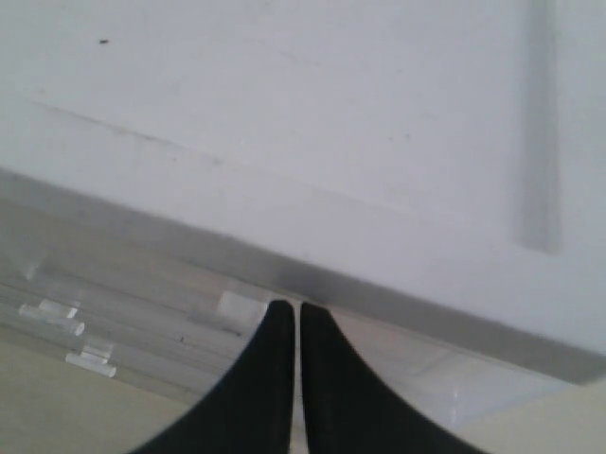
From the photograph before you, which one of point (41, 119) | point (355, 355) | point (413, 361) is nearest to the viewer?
point (355, 355)

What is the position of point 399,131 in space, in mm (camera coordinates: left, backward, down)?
(-26, -126, -21)

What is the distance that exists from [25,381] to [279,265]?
10.73 inches

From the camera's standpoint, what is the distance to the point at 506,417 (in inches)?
12.45

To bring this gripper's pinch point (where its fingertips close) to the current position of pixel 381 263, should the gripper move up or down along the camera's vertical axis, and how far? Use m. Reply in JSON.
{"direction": "up", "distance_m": 0.020}

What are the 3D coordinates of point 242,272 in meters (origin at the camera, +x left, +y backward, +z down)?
(0.014, -0.112, 0.016)

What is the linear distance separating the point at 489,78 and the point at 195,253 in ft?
0.325

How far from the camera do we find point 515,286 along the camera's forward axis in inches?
3.99

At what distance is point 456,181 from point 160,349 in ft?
0.554

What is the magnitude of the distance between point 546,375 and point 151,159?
10.5cm

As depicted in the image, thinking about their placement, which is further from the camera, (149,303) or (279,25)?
(149,303)

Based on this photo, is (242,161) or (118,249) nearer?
(242,161)

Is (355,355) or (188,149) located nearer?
(355,355)

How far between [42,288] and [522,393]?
184 millimetres

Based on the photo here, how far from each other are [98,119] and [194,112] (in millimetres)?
23

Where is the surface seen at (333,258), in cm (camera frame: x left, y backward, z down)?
(-0.7, -10.1, 1.1)

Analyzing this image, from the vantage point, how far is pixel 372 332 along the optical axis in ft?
0.504

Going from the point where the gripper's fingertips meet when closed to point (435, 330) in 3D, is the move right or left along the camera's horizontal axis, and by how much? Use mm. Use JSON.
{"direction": "right", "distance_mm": 31}

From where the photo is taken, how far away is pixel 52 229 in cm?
15.4

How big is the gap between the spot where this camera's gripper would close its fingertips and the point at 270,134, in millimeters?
51

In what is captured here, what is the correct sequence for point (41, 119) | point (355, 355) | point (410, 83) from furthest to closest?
point (410, 83) > point (41, 119) > point (355, 355)

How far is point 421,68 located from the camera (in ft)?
0.461

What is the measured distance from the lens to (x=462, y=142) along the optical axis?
0.125m

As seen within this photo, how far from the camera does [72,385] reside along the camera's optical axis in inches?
11.76

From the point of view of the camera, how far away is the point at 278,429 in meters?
0.066

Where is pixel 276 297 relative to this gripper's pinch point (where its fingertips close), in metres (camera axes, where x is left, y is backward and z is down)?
(0.007, -0.019, -0.005)

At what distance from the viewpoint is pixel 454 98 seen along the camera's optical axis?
0.134 metres
